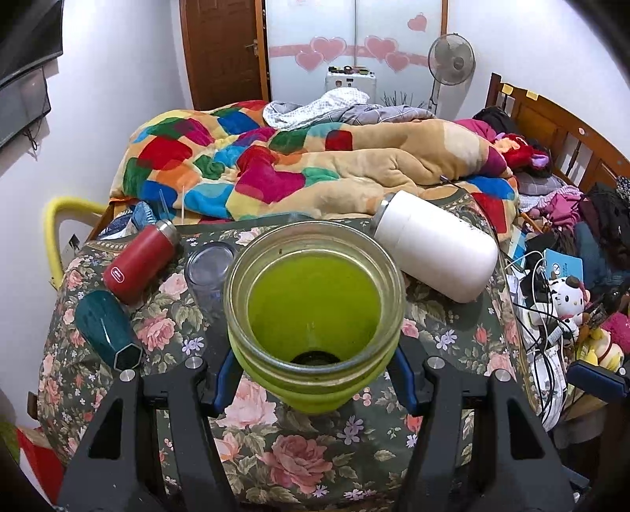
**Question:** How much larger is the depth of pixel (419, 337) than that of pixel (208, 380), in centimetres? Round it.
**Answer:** Roughly 16 centimetres.

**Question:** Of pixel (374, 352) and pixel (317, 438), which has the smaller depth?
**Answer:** Pixel (374, 352).

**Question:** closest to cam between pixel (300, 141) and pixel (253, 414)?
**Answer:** Pixel (253, 414).

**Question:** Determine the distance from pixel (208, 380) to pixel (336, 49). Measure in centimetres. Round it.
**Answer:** Roughly 217 centimetres.

